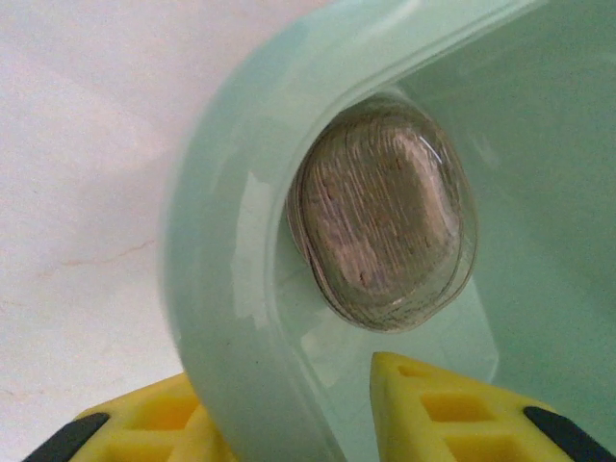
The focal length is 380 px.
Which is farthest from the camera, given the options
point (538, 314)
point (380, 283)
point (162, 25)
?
point (538, 314)

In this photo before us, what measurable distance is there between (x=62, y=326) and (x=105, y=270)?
0.037m

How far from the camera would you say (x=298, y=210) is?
0.225 m

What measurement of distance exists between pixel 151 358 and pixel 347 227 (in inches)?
5.69

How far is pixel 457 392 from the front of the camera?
0.071 meters

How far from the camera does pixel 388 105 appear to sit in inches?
9.92

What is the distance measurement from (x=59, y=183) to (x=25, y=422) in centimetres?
12.9

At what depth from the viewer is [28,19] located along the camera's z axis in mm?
186

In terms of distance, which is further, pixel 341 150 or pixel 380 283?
pixel 380 283

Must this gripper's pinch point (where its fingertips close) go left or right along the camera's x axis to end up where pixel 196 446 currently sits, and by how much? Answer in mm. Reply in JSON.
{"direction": "left", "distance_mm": 18}

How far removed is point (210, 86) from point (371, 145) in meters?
0.107

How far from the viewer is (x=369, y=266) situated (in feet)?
0.824

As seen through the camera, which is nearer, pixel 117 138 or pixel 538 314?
pixel 117 138

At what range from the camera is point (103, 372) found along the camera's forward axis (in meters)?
0.216

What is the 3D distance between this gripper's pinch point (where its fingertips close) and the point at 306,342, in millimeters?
188

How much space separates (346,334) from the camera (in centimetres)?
29.2

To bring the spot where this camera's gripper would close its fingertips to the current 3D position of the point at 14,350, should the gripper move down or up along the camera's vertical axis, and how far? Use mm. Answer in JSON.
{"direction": "down", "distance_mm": 28}

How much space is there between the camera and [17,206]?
7.51 inches

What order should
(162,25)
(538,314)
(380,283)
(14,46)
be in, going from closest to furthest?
1. (14,46)
2. (162,25)
3. (380,283)
4. (538,314)

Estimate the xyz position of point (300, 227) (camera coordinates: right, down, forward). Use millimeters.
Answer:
(-5, -2, 228)

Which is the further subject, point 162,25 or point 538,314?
point 538,314

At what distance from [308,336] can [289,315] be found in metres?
0.024

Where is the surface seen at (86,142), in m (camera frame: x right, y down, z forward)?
(-0.120, -0.047, 0.202)

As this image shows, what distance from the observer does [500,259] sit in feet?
1.049

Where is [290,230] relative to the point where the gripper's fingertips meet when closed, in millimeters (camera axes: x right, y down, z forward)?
(-14, -35, 157)

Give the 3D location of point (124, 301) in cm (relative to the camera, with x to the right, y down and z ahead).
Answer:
(-10.7, 4.1, 21.8)
